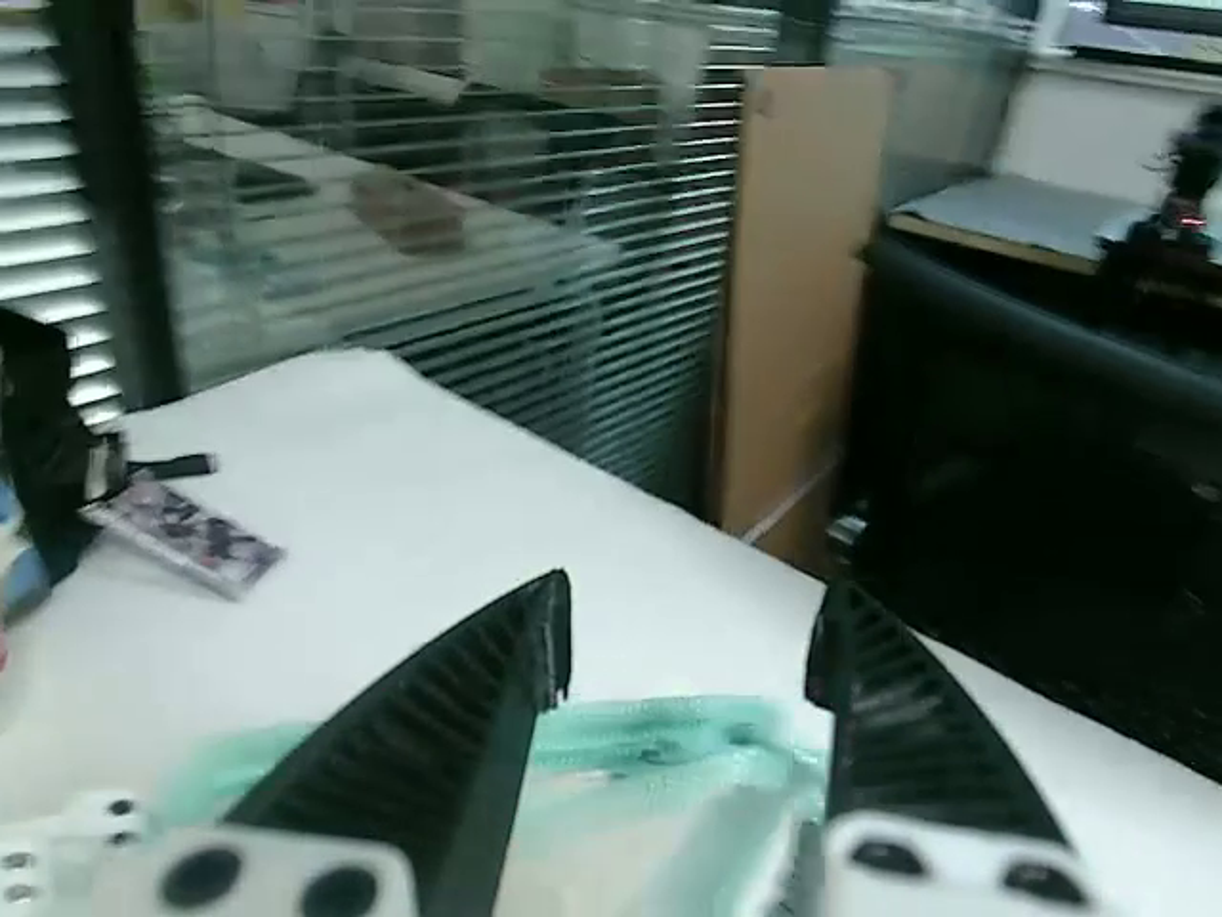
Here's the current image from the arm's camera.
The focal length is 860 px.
I'd like the distance from the camera to the small printed card near x=182, y=520. A rough figure will do. Answer: Its depth is about 0.50 metres.
I'm curious how wide the small printed card near x=182, y=520 is. A rough figure will do. Answer: About 0.04 metres, judging by the image.
how long is the thing, the small printed card near x=182, y=520
A rough figure will do. Answer: It's about 0.09 metres long.
